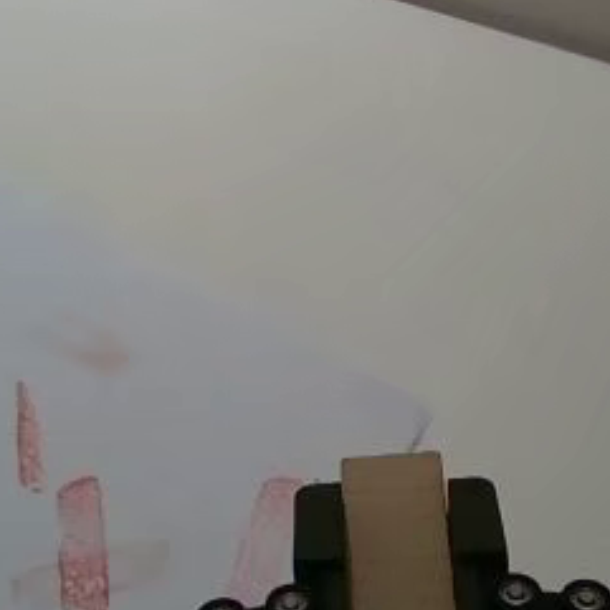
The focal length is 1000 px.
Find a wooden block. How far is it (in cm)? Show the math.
Position in the image: (403, 598)
Endpoints: (350, 588), (451, 582)
Size in pixels = sqrt((451 - 350)^2 + (588 - 582)^2) = 101 px
Actual size: about 1.7 cm
Distance = focal length * actual size / size in pixels = 1000 * 1.7 / 101 = 16.8 cm
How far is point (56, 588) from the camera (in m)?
0.268
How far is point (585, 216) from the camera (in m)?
0.352
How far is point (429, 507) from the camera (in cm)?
17.1
